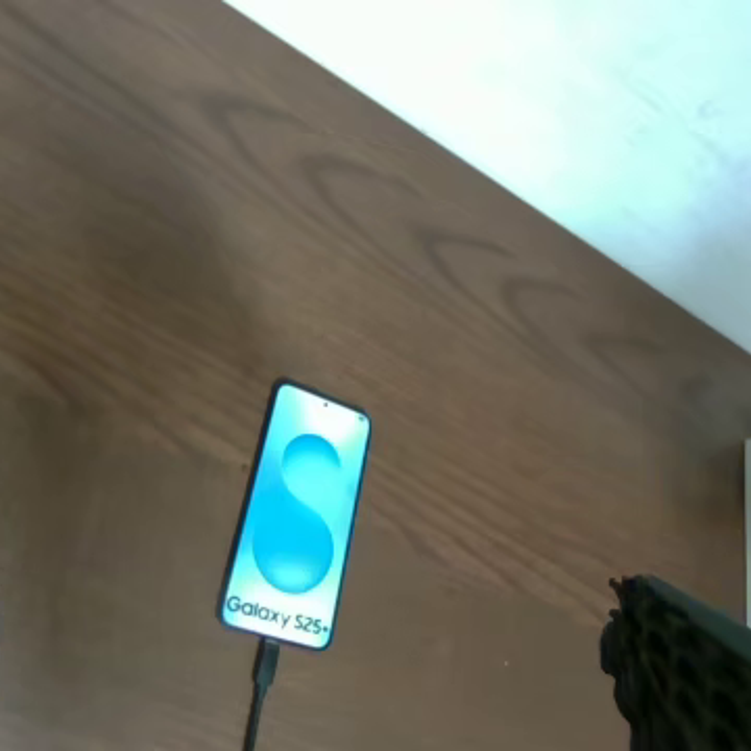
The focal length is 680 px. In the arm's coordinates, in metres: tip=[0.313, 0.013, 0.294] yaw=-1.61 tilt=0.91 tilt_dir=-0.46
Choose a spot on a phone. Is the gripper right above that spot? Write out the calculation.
Phone: at (303, 489)
Spot straight below the gripper: (13, 615)
Gap right in the picture ≈ 0.160 m
Gap up in the picture ≈ 0.079 m
Picture right, in the arm's axes = (cos(yaw), sin(yaw)) = (cos(-1.61), sin(-1.61)) = (-0.039, -0.999)
Picture up, in the arm's axes = (-sin(yaw), cos(yaw)) = (0.999, -0.039)
Move = gap right · picture right + gap up · picture up = 0.160 · (-0.039, -0.999) + 0.079 · (0.999, -0.039) = (0.073, -0.163) m
Target = tip + move = (0.313, 0.013) + (0.073, -0.163) = (0.386, -0.150) m
Distance to move = √(0.073² + (-0.163)²) = 0.179 m
Lined up (within 0.02 m)? 0.179 ≥ 0.02, so no
